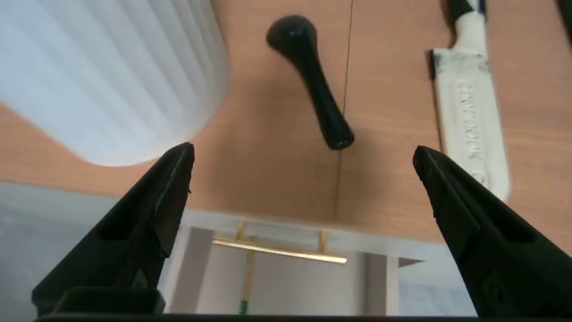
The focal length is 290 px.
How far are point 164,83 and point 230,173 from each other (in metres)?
0.085

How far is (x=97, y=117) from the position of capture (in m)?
0.173

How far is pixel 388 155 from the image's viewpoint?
0.780 feet

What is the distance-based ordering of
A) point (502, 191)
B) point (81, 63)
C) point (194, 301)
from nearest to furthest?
point (81, 63) < point (502, 191) < point (194, 301)

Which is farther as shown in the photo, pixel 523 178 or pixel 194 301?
pixel 194 301

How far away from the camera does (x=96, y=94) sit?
0.158 meters

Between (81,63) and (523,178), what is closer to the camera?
(81,63)

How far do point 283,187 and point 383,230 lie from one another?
8.0 centimetres

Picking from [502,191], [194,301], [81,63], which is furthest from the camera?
[194,301]

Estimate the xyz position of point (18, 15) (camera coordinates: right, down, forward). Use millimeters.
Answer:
(-102, -55, 112)

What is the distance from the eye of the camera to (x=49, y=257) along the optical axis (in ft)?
3.270

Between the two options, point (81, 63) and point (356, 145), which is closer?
point (81, 63)

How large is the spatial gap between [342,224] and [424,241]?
60 mm

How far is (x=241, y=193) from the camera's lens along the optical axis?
229 millimetres

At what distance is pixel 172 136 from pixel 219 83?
0.058 meters

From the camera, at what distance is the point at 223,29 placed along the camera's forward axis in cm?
28.0

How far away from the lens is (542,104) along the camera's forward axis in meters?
0.257

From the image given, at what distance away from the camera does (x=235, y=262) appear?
1.936ft

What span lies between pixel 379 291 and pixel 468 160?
329 mm

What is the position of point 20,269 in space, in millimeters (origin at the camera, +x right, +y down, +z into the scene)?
(-891, 370, 989)

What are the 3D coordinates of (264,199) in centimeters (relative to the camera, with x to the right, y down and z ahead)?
(-1.5, 3.1, 22.6)

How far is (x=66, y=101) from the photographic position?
153 mm

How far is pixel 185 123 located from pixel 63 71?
93 mm
